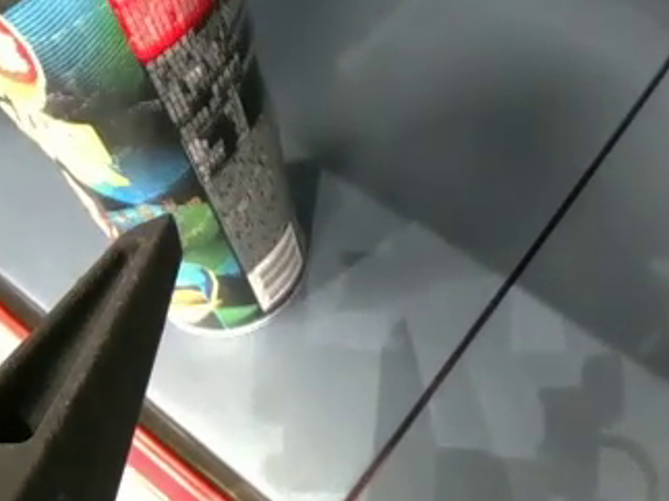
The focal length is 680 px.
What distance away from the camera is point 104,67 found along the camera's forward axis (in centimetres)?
13.5

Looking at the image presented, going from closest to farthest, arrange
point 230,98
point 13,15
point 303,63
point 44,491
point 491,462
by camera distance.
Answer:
1. point 44,491
2. point 13,15
3. point 230,98
4. point 491,462
5. point 303,63

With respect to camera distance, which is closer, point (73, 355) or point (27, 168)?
point (73, 355)

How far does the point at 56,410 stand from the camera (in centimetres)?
8.0

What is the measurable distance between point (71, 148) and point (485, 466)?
7.00 inches

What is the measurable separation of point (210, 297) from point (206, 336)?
0.05 meters

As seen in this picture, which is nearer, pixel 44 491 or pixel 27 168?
pixel 44 491

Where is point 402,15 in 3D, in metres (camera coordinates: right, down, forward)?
(0.036, -0.122, 0.348)

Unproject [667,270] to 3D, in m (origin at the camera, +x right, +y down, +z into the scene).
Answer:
(0.141, 0.008, 0.274)

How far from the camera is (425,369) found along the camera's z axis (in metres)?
0.26

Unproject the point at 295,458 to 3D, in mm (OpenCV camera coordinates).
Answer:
(-14, 78, 253)

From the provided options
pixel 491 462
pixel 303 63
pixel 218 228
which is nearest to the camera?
pixel 218 228

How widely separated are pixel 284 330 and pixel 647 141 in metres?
0.19

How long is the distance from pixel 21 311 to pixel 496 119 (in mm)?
225

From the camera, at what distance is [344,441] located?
10.00 inches

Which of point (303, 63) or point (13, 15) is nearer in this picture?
point (13, 15)

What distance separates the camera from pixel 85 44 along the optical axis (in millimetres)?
129

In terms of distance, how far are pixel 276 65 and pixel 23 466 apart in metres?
0.29

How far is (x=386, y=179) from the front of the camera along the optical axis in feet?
1.00

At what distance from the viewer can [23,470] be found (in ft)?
0.24

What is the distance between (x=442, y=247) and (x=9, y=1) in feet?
0.66

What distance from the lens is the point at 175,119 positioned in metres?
0.15

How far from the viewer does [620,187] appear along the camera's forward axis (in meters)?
0.29
